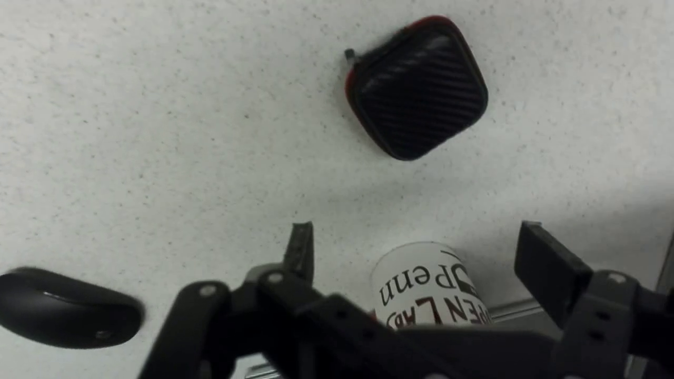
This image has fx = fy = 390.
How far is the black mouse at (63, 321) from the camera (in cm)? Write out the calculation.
Physical size ≈ 5.7 cm
Opposite edges: (56, 345), (76, 280)
Size in pixels = sqrt((76 - 56)^2 + (345 - 280)^2) = 68 px
Distance = focal length * physical size / size in pixels = 390 * 5.7 / 68 = 32.7 cm
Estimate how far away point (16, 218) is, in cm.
28.2
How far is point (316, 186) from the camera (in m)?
0.28
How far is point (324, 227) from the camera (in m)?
0.30
